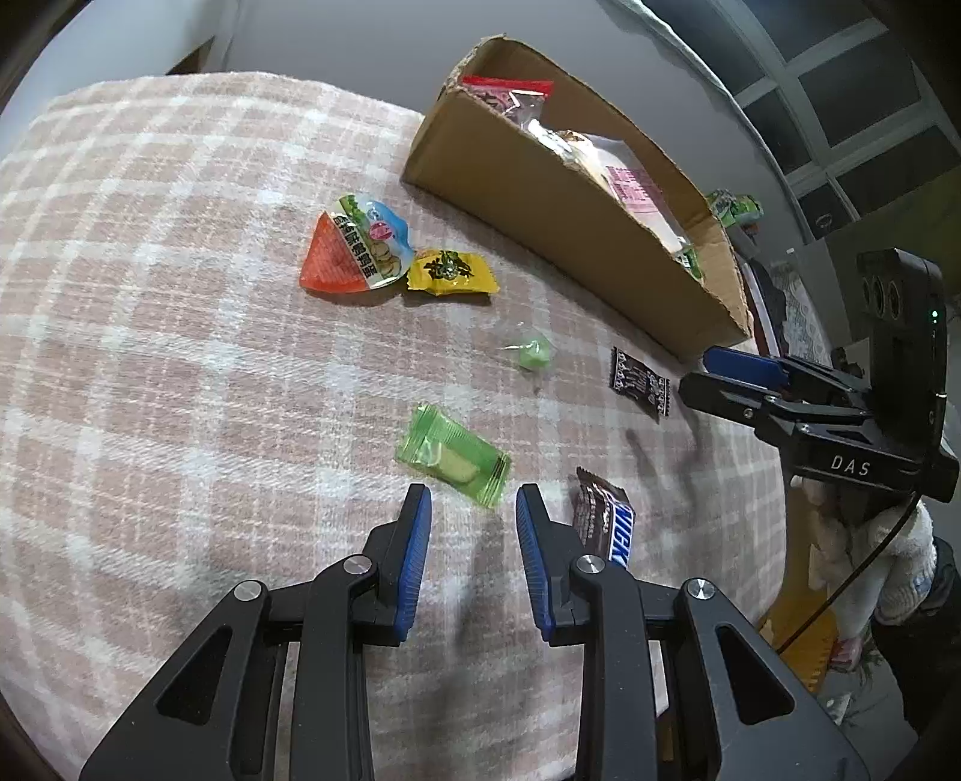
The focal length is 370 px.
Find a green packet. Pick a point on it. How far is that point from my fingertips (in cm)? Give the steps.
Where the fingertips would meet: at (473, 495), depth ≈ 13.1 cm
Green packet: at (438, 446), depth ≈ 14.1 cm
Ahead = object depth − fingertip depth = 14.1 − 13.1 = 1.0 cm
Right of the fingertips ≈ -1.3 cm
Down from the fingertips ≈ -1.7 cm
Straight-line distance = √(ahead² + right² + down²) = √(1.0² + (-1.3)² + (-1.7)²) = 2.4 cm
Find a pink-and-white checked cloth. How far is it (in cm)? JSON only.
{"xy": [202, 421], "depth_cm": 10.0}
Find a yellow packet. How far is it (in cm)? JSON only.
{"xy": [442, 272], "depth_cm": 15.5}
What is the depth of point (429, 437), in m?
0.140
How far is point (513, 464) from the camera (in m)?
0.158
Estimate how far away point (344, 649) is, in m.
0.051
